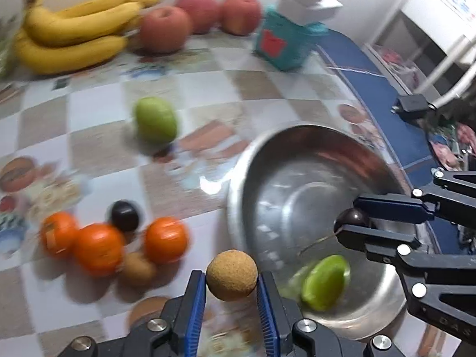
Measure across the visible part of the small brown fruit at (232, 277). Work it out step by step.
Actual span ≈ 2.4 cm
Opposite edges: (220, 253), (242, 297)
Span in the image = sqrt((242 - 220)^2 + (297 - 253)^2) = 49 px
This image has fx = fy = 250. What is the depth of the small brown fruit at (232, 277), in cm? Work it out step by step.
Distance from the camera = focal length * actual span / span in the image = 250 * 2.4 / 49 = 12.2 cm
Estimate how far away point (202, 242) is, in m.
0.216
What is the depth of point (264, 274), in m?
0.118
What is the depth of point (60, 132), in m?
0.215
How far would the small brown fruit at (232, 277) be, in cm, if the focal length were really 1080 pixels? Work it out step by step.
Distance from the camera = focal length * actual span / span in the image = 1080 * 2.4 / 49 = 52.9 cm
